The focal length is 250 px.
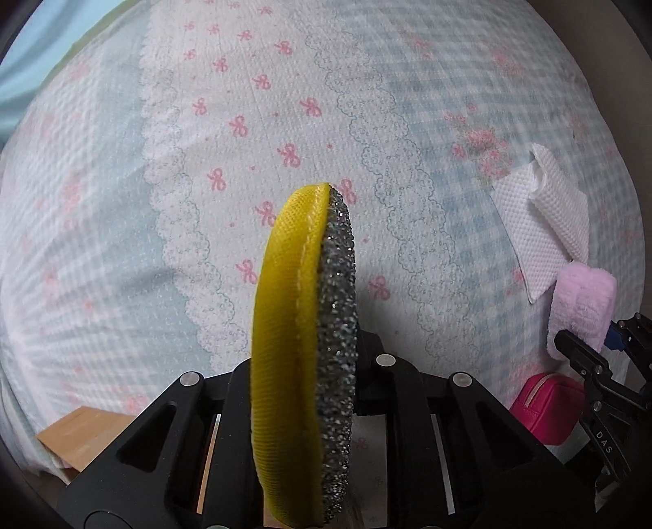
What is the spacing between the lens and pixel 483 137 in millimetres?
161

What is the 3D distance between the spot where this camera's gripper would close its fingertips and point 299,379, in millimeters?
86

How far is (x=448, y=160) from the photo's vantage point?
0.162 meters

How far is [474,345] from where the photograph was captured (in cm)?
16.6

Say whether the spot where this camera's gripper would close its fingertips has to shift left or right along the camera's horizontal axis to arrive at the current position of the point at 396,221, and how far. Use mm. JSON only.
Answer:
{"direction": "right", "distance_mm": 47}

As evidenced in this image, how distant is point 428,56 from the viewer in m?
0.158

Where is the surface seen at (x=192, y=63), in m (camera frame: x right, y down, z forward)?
(-0.122, -0.172, 0.154)

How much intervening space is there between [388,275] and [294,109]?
0.135 m

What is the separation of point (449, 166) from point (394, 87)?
0.247 feet

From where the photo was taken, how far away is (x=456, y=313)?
0.542ft

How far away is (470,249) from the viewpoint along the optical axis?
16.4 centimetres

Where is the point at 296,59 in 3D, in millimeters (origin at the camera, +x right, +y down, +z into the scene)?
(-24, -156, 157)

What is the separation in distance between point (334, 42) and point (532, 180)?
0.211 metres

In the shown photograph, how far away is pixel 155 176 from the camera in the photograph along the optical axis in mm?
158

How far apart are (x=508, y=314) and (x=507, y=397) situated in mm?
94

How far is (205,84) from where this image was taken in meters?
0.156

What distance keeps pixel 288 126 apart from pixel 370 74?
3.13 inches

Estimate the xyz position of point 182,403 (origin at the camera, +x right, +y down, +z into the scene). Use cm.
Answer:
(-4.1, 4.3, 5.3)

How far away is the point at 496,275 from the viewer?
0.165m

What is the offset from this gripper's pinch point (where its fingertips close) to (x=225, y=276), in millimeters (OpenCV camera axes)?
(-69, -19, 31)

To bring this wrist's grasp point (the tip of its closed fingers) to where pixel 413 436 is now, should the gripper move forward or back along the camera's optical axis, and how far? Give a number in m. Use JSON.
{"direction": "back", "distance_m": 0.085}

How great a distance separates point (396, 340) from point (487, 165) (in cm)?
15.4
